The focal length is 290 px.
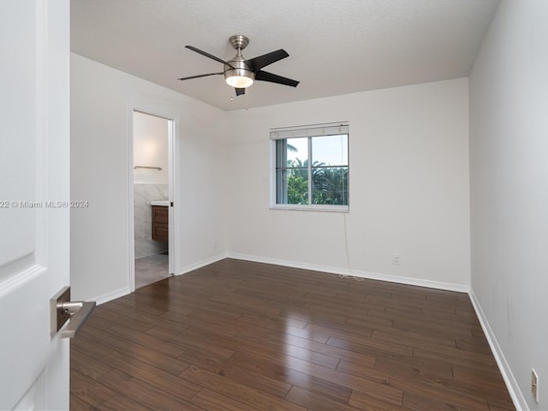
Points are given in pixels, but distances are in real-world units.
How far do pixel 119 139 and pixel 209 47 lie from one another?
1470 mm

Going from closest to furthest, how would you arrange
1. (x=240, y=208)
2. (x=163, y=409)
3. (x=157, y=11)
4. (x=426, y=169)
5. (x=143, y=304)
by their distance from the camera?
(x=163, y=409) < (x=157, y=11) < (x=143, y=304) < (x=426, y=169) < (x=240, y=208)

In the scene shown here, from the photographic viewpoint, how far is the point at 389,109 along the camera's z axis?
12.5ft

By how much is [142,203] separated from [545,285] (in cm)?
539

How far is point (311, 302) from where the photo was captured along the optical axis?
3.14m

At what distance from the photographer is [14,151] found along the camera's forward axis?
0.42m

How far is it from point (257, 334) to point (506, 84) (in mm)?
2575

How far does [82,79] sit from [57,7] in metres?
2.90

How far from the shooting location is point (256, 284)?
3727mm

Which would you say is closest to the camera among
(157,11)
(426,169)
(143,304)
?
(157,11)

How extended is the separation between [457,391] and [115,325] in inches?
105

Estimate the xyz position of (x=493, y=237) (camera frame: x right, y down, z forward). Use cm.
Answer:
(172, 25, 229)

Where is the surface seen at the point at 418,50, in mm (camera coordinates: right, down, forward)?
(1370, -1465, 2759)

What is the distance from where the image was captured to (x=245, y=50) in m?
2.78

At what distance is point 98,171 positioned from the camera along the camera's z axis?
3.11m

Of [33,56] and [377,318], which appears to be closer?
[33,56]

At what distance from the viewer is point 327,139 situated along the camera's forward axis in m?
4.41

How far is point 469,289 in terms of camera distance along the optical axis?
134 inches

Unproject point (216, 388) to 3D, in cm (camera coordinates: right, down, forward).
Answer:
(-35, 113, 181)

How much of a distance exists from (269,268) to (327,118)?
7.85 feet

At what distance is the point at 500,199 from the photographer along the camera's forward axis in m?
2.06

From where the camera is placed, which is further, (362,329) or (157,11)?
(362,329)
